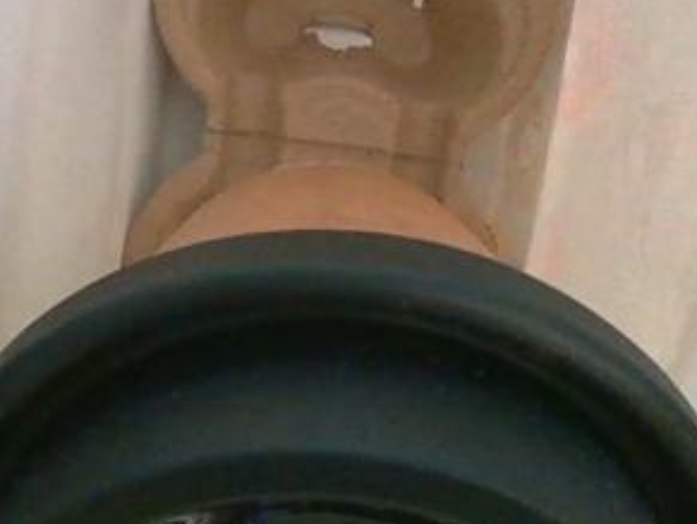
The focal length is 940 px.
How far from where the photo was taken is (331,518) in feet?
0.234

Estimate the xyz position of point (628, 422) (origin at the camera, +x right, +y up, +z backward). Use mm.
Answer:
(24, -14, -81)

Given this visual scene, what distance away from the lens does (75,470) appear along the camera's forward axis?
2.79 inches

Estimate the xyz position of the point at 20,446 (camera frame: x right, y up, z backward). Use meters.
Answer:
(-0.029, -0.016, -0.080)

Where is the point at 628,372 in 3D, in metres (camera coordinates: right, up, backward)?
(0.024, -0.010, -0.081)

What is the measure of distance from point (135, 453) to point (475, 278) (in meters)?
0.032

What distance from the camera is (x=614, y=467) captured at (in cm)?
8.1

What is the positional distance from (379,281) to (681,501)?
0.115 ft

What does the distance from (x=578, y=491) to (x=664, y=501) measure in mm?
17

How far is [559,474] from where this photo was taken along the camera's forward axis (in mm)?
73

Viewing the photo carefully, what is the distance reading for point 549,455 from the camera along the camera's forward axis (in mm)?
74

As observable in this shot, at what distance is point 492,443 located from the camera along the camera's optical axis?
72 mm

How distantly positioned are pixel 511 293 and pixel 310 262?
0.017 metres

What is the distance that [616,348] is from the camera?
8.2 centimetres

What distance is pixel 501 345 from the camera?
79 millimetres

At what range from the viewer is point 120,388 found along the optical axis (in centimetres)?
7.7
